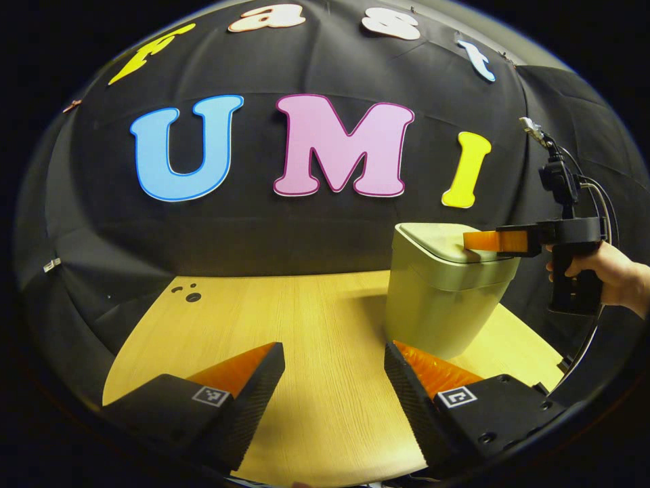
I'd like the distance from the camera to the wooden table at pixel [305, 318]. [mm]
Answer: 512 mm
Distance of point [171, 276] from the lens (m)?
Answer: 0.623 m
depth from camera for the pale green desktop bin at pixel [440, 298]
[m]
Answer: 0.278 m
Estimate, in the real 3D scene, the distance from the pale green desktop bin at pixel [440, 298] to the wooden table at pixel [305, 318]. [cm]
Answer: 34.4 cm
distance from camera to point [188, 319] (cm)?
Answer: 46.4 cm
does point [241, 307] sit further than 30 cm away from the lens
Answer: yes
